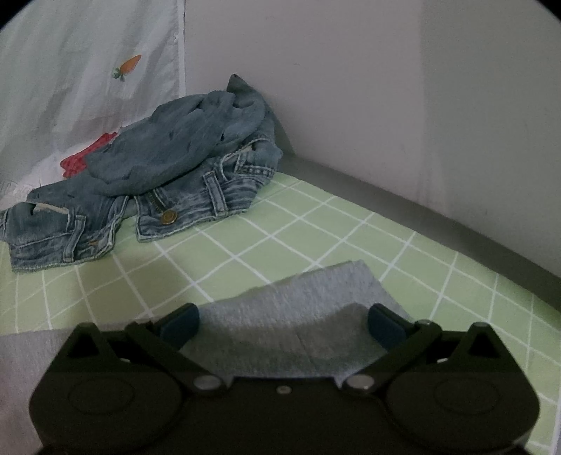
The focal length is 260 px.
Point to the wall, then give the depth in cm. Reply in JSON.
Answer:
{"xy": [385, 104], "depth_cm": 24.4}

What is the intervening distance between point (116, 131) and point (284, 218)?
434mm

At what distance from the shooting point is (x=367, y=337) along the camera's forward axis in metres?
0.13

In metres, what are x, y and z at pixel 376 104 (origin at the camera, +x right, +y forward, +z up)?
(0.098, 0.250, 0.156)

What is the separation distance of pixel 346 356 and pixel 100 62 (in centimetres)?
56.6

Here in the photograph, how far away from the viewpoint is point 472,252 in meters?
0.21

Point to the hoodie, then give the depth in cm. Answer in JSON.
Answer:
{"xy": [298, 308], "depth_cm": 14.7}

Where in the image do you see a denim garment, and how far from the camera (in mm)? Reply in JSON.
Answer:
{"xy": [157, 174], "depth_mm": 224}

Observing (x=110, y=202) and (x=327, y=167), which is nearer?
(x=110, y=202)

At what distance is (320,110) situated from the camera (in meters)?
0.30

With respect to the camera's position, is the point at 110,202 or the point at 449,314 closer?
the point at 449,314

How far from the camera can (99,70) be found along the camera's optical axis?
0.31 m

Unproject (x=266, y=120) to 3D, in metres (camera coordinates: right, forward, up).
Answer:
(-0.026, 0.299, 0.153)

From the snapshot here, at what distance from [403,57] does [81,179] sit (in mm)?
428

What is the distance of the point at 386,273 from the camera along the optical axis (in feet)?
0.60

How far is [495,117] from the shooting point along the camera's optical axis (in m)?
0.17

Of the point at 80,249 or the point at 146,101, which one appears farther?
the point at 146,101

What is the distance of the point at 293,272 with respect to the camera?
0.18 m

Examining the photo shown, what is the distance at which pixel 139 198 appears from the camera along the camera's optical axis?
229 mm
